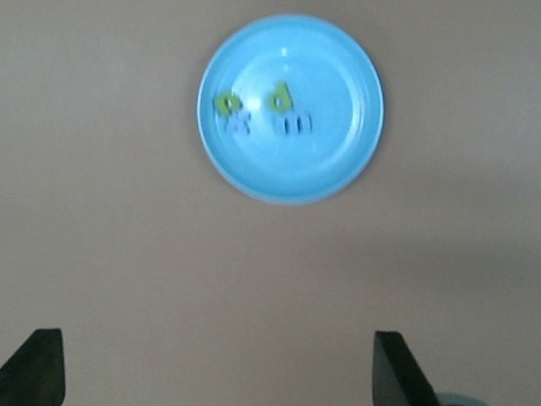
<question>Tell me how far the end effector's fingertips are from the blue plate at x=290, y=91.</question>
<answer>44.3 cm</answer>
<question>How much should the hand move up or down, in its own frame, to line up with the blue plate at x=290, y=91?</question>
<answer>up by 10.3 cm</answer>
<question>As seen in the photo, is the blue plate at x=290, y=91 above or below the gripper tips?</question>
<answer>above</answer>
